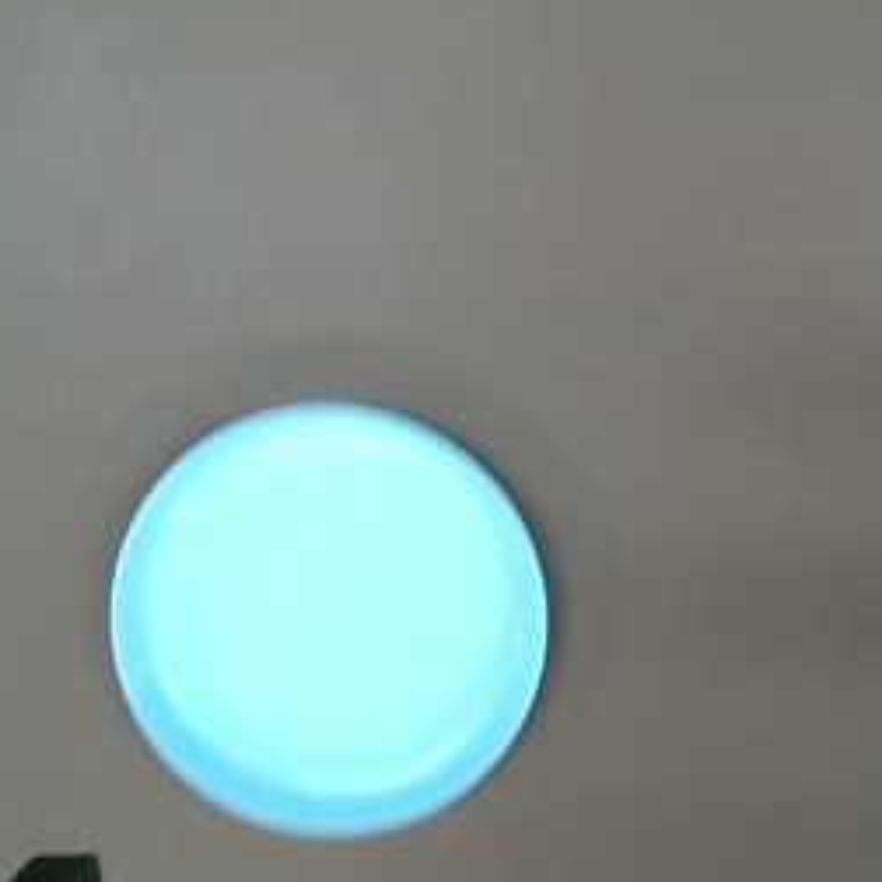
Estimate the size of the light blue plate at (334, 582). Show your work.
Physical size: about 18.8 cm
Edge pixels: (113, 619), (547, 619)
Size in pixels = 547 - 113 = 434 px
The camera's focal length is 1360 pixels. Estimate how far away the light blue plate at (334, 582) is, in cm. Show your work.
Depth = focal length * physical size / size in pixels = 1360 * 18.8 / 434 = 58.9 cm
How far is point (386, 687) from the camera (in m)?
0.600
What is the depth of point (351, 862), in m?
0.611
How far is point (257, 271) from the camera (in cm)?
58.1
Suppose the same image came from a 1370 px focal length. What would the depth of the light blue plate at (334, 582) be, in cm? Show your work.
Depth = focal length * physical size / size in pixels = 1370 * 18.8 / 434 = 59.3 cm
